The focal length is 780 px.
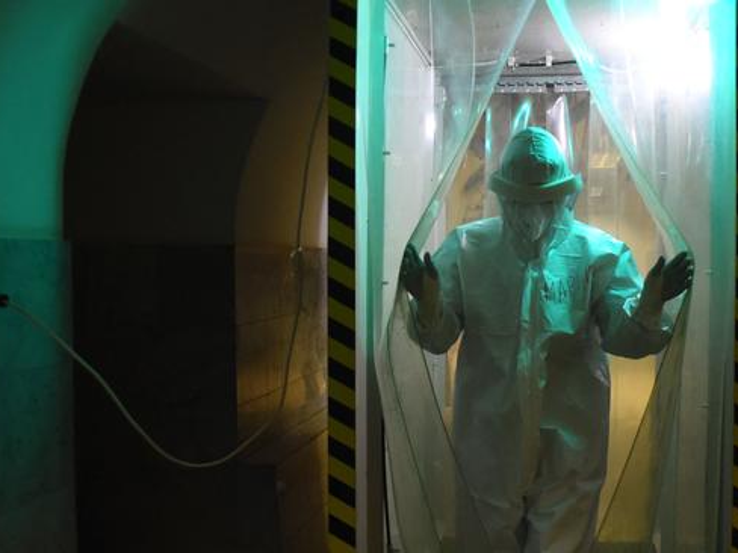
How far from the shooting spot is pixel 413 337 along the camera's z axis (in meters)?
2.24

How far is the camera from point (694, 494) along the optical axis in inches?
88.3

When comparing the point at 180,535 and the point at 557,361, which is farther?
the point at 180,535

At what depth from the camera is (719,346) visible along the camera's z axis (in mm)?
2184

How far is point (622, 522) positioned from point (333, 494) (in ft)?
2.71

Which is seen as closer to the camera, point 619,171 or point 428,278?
point 428,278

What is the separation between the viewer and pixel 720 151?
7.16ft

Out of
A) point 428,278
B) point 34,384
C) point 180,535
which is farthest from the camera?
point 180,535

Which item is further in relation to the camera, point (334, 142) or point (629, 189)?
point (629, 189)

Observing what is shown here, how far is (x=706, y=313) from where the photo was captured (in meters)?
2.23

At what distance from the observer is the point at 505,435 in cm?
224

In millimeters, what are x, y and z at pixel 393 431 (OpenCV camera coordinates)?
(71, 445, 2238)

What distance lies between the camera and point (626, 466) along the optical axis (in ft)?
7.16

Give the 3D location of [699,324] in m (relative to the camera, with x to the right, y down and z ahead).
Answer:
(0.94, 0.14, 2.24)

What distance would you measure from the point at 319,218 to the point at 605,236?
8.45ft

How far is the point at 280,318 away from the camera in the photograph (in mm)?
4050

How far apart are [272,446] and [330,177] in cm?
186

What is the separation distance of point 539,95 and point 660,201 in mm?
1473

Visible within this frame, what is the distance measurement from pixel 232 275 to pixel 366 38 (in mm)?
1503

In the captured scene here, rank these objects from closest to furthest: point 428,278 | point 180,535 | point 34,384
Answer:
point 428,278 < point 34,384 < point 180,535

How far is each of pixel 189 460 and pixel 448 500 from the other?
5.45 feet

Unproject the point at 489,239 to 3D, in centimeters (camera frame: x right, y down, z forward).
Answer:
(37, -11, 239)

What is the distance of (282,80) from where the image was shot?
366cm
